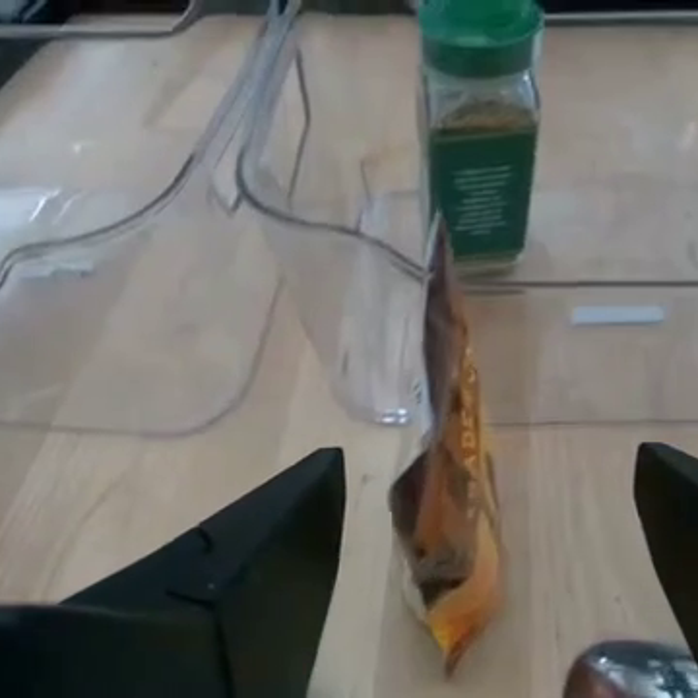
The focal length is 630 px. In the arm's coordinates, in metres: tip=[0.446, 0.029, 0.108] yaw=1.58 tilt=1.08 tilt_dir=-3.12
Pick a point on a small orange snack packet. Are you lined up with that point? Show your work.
Small orange snack packet: at (443, 508)
Where the gripper would land if it went straight down: (480, 533)
Error right in the image ~ -0.007 m
Error up in the image ~ -0.005 m, ignoring height (the point only appears above the landing spot because of the viewpoint)
Image right, in the arm's axes = (cos(yaw), sin(yaw)) = (cos(1.58), sin(1.58)) = (-0.009, 1.000)
Image up, in the arm's axes = (-sin(yaw), cos(yaw)) = (-1.000, -0.009)
Move = error right * image right + error up * image up = -0.007 * (-0.009, 1.000) + (-0.005) * (-1.000, -0.009) = (0.005, -0.007) m
Target = tip + move = (0.446, 0.029) + (0.005, -0.007) = (0.451, 0.022) m
Length of the move = sqrt(0.005**2 + (-0.007)**2) = 0.009 m
Lined up (within 0.02 m)? 0.009 < 0.02, so yes
